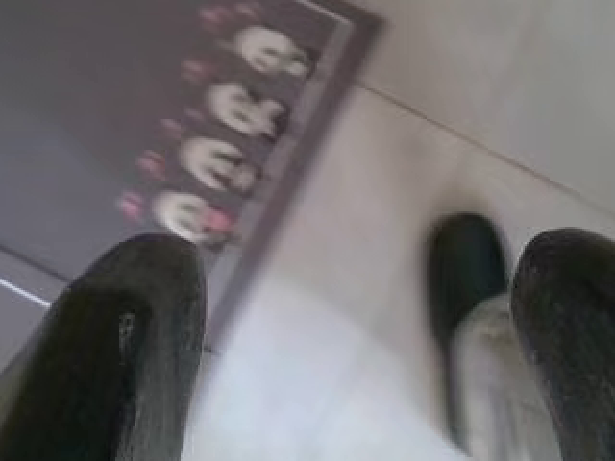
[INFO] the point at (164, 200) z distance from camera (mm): 641
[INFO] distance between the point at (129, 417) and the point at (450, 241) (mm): 585
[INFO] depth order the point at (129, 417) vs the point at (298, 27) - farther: point at (298, 27)
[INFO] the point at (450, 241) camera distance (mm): 633
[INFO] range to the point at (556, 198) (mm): 632
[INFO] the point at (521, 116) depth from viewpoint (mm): 632
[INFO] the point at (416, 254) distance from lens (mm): 638
